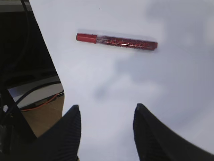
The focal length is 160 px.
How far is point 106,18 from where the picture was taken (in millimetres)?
269

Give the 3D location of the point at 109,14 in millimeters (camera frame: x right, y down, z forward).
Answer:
(3, -97, 268)

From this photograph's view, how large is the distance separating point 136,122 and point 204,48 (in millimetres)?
219

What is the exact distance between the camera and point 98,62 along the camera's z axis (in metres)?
0.280

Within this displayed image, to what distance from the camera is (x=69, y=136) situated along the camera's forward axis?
88mm

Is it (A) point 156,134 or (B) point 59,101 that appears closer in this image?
(A) point 156,134

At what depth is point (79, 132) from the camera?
0.113 meters

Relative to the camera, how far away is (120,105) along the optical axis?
28.8 cm

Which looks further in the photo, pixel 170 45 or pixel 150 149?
pixel 170 45

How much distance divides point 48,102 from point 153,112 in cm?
88.8

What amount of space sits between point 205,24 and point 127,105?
180 mm

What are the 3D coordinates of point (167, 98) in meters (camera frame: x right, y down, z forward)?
(0.101, 0.041, 0.281)

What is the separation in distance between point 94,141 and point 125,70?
140 millimetres

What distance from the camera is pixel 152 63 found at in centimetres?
27.4

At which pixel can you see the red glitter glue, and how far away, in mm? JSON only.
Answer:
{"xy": [117, 40], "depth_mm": 261}

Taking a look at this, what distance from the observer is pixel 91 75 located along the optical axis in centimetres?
28.4

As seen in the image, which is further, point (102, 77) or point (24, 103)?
point (24, 103)

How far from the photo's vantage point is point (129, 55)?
27.5 centimetres
